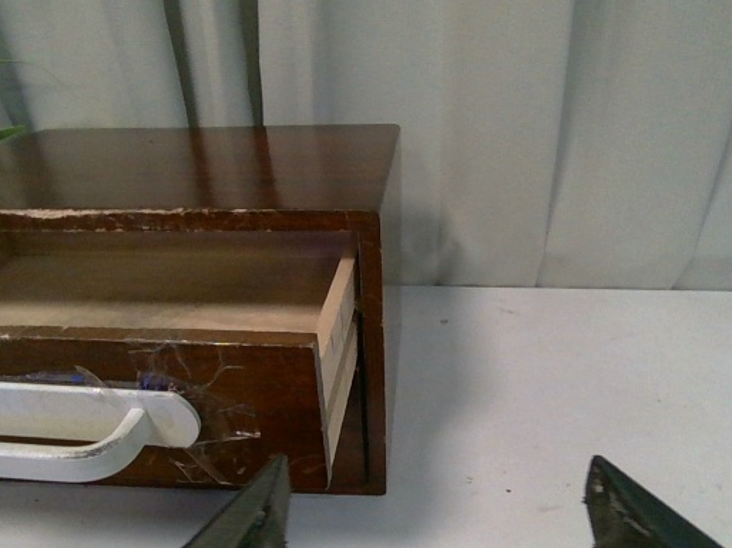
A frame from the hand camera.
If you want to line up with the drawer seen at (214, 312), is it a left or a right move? left
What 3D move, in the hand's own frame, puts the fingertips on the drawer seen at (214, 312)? left by 11.8 cm, down by 10.0 cm, forward by 25.5 cm
